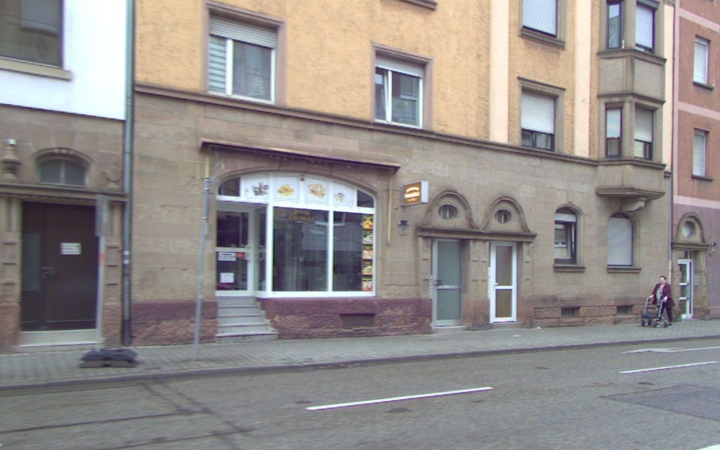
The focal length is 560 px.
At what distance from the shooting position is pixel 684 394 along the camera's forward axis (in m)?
7.17

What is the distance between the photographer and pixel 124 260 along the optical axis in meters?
10.3

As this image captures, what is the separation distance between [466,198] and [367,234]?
3.24 m

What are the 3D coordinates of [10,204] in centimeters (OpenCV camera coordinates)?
(-606, -34, 927)

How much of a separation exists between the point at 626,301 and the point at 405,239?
9459 millimetres

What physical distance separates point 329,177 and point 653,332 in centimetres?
980

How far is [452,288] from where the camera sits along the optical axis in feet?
50.4

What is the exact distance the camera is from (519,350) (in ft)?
38.8

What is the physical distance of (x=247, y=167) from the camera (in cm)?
1186

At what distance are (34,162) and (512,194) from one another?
39.4 feet

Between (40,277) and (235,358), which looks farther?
(40,277)

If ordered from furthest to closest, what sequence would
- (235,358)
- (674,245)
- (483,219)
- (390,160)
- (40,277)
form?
(674,245) > (483,219) > (390,160) > (40,277) > (235,358)

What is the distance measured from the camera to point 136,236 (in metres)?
10.4

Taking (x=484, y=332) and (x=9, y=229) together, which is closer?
(x=9, y=229)

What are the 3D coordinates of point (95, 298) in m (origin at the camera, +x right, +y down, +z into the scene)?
(-5.10, 1.35, 10.30)

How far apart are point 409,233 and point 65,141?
26.3 ft

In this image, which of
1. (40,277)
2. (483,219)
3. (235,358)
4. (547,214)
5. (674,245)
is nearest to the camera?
(235,358)

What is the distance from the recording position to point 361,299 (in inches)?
517

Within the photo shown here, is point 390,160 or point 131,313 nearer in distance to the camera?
point 131,313

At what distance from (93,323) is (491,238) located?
10.6 metres

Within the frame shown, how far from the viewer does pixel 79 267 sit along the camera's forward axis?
10183 mm

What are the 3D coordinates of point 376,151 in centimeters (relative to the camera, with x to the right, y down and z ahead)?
(38, -168, 1368)

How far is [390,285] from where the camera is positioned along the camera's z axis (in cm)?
1370
